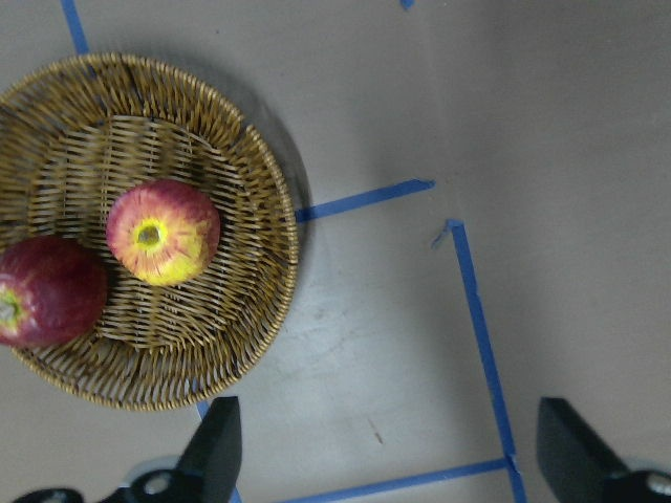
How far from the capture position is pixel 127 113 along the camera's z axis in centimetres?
34.6

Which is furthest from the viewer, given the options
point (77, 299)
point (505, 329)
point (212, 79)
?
point (505, 329)

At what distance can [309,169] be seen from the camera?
1.174ft

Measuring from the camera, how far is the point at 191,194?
1.037 feet

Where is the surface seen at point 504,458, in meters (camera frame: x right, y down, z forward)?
(0.133, 0.169, 0.393)

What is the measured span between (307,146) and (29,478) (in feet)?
1.245

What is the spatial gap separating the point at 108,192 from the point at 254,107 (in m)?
0.126

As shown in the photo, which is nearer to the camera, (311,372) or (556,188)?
(556,188)

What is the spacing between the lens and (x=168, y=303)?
380mm

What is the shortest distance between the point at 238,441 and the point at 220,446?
0.022 m

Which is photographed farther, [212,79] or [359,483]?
[359,483]

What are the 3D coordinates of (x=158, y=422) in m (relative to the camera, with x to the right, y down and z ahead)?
(-0.152, 0.144, 0.405)

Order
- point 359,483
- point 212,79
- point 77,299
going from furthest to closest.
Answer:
point 359,483
point 212,79
point 77,299

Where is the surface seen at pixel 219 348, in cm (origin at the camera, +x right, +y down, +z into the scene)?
(-9.3, 7.6, 37.4)

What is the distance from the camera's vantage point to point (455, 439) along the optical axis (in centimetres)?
39.2

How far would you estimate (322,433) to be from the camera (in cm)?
39.8

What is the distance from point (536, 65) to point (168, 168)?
0.271m

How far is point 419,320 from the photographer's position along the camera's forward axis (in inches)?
14.76

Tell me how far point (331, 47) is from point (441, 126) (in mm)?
95

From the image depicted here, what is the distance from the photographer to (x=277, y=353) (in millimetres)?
387

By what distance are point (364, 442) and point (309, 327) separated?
0.108 metres

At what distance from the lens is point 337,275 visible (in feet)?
1.221

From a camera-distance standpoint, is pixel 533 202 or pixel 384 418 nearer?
pixel 533 202
